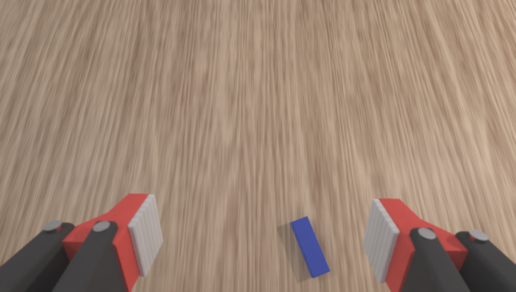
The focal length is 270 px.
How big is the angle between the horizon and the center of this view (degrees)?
69 degrees

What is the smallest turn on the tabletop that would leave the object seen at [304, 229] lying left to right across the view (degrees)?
70 degrees

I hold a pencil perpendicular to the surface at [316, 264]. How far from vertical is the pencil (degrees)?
0 degrees

